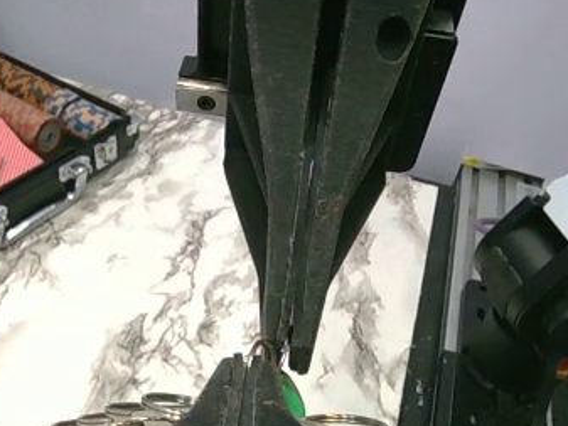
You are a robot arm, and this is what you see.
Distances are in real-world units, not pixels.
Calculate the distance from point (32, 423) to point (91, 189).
Roughly 257 mm.
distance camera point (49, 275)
Roughly 522 mm.
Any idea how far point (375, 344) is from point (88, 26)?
Roughly 501 mm.
